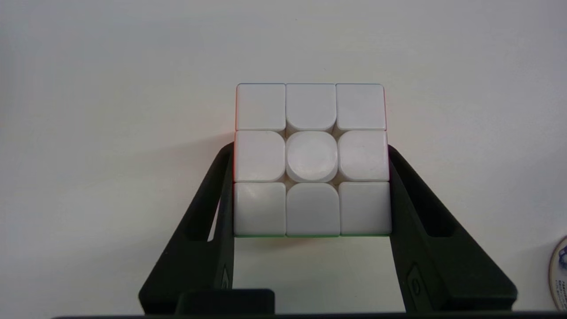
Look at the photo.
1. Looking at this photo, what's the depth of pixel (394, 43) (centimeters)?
18.5 centimeters
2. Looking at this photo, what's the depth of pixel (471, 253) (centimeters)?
7.6 centimeters
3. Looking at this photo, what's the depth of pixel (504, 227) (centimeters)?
16.7 centimeters
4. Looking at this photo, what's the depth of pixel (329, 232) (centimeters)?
10.4 centimeters
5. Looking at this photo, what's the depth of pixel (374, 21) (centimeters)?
18.7 centimeters
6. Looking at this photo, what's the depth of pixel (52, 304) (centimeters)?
13.4 centimeters
